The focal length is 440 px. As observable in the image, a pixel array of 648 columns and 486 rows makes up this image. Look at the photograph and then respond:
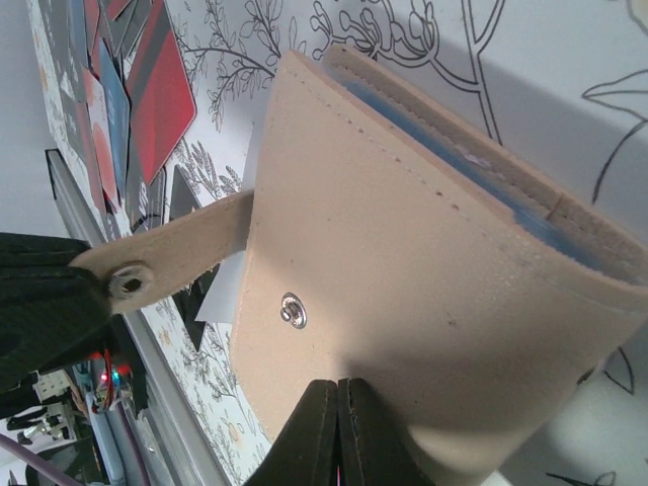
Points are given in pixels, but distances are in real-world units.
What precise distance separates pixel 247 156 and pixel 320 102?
6.9cm

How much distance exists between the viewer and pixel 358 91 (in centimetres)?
8.8

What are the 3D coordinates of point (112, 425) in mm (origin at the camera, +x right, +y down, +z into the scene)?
(-282, 244, 582)

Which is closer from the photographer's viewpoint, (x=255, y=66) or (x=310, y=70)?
(x=310, y=70)

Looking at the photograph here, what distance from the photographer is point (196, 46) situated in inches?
6.10

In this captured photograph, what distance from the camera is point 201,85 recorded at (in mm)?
158

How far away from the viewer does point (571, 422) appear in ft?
0.23

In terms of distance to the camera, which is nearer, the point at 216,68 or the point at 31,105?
the point at 216,68

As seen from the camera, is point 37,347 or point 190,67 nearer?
point 37,347

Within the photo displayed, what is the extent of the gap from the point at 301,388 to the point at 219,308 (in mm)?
82

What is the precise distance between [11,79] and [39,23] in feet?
0.47

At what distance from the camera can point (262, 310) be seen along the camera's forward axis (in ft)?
0.37

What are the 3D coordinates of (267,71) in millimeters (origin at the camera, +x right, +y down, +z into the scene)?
(-16, -48, 121)

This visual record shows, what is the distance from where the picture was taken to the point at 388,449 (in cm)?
6.2

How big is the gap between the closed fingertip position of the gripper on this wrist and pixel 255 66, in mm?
94

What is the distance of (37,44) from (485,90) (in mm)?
560

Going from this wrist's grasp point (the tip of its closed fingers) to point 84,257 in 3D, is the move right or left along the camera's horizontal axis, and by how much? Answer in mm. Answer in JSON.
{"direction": "left", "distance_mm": 52}

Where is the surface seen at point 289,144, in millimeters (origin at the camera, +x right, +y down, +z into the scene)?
(-7, -20, 86)

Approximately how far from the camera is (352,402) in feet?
0.26

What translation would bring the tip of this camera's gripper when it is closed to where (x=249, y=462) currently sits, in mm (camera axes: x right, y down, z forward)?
(-39, 68, 109)

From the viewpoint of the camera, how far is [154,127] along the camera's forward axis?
20.8 cm

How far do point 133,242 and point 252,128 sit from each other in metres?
0.06

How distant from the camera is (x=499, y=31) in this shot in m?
0.07

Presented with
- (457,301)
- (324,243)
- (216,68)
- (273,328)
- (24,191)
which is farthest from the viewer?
(24,191)

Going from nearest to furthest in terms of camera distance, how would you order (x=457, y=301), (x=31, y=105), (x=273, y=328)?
(x=457, y=301)
(x=273, y=328)
(x=31, y=105)

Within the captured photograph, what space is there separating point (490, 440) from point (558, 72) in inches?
2.21

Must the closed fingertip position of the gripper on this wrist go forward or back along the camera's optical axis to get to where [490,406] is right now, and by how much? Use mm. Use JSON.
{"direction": "back", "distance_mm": 31}
